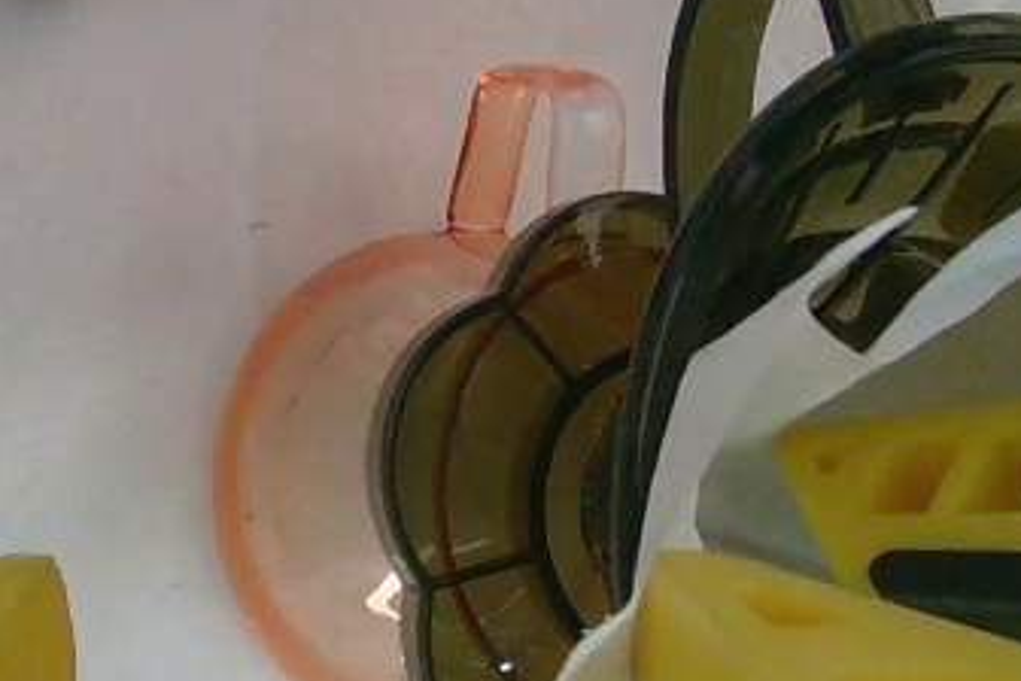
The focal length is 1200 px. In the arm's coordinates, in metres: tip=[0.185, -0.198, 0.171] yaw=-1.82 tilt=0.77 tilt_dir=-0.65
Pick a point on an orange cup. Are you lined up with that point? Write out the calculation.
Orange cup: pixel (305, 490)
Spot straight below the gripper: (69, 531)
Offset right in the image ≈ 0.048 m
Offset up in the image ≈ 0.007 m
Image right, in the arm's axes = (cos(yaw), sin(yaw)) = (cos(-1.82), sin(-1.82)) = (-0.247, -0.969)
Image up, in the arm's axes = (-sin(yaw), cos(yaw)) = (0.969, -0.247)
Move = offset right * image right + offset up * image up = 0.048 * (-0.247, -0.969) + 0.007 * (0.969, -0.247) = (-0.005, -0.048) m
New position = tip + move = (0.185, -0.198) + (-0.005, -0.048) = (0.180, -0.246) m
Distance to move = sqrt((-0.005)^2 + (-0.048)^2) = 0.048 m
Lined up (within 0.02 m)? 0.048 >= 0.02, so no
